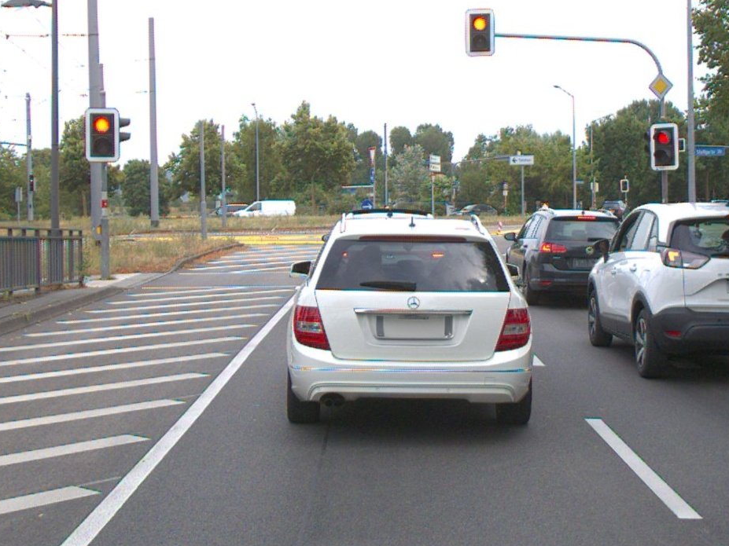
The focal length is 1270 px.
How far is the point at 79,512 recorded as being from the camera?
262 inches

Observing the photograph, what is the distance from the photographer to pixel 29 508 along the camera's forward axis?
21.7 feet

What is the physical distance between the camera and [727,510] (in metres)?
6.64

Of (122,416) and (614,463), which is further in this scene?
(122,416)

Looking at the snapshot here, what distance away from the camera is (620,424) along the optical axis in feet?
29.8

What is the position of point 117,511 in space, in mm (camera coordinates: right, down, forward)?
(-1267, 1165, 6635)

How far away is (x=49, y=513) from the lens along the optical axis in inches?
260

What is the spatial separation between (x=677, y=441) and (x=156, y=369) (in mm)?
5365

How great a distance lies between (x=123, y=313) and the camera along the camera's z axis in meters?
18.1

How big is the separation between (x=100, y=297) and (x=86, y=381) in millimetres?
8921

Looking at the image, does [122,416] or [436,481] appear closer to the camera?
[436,481]

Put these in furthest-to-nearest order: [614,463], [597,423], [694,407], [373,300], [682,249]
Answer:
[682,249] → [694,407] → [597,423] → [373,300] → [614,463]

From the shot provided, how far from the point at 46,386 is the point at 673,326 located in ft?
18.1

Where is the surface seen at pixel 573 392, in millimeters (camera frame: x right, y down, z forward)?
(1788, 972, 10828)

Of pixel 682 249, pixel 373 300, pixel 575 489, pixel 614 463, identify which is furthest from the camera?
pixel 682 249

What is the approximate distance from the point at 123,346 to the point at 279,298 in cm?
705

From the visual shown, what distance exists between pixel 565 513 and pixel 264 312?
1168 cm

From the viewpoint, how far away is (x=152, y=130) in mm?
54278

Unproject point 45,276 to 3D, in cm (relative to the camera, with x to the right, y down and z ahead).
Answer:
(-488, 5, 1966)

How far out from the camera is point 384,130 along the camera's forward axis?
132 ft

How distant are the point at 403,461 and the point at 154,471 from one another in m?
1.49

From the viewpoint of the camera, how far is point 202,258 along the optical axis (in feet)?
103
